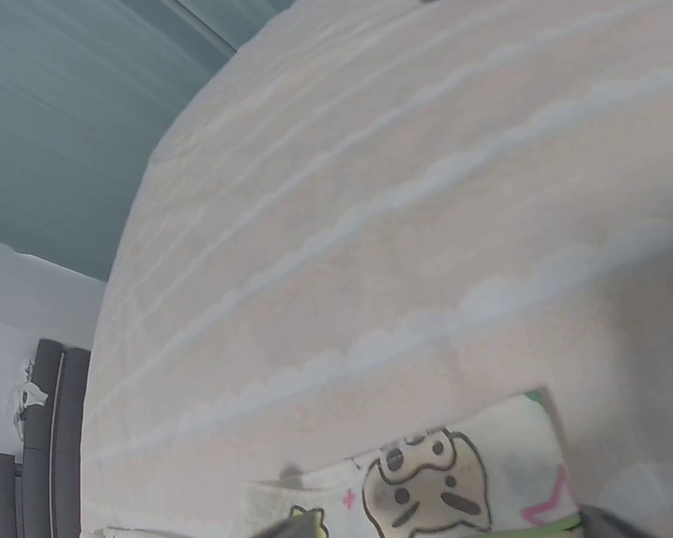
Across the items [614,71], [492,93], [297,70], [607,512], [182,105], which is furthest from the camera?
[182,105]

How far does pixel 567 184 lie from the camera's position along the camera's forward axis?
0.366 ft

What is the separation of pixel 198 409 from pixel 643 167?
29.1 centimetres

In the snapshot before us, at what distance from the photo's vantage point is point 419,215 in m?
0.157

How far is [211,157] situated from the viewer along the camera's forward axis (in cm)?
48.1

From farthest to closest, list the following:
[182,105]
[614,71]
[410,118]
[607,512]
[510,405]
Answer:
[182,105], [410,118], [614,71], [510,405], [607,512]

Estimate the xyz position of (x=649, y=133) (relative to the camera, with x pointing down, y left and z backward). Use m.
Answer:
(-0.065, -0.120, -0.095)

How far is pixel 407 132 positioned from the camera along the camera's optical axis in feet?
0.640

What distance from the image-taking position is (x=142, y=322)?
0.407 metres

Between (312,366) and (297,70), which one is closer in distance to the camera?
(312,366)

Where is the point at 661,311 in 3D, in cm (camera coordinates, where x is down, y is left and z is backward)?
(0.8, -9.8, -6.9)

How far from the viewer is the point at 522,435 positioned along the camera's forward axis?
0.271 feet

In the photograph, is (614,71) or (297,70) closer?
(614,71)

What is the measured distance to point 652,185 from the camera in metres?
0.087

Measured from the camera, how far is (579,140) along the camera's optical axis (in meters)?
0.117

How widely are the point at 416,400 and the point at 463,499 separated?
0.136 feet

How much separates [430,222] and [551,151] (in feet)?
0.207

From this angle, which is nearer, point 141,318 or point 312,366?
point 312,366

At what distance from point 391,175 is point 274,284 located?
3.82 inches

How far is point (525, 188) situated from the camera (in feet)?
0.407

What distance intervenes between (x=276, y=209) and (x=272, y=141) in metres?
0.114

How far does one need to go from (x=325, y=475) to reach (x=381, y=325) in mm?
72

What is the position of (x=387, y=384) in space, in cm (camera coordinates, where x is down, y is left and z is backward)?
(4.6, -1.9, -12.8)
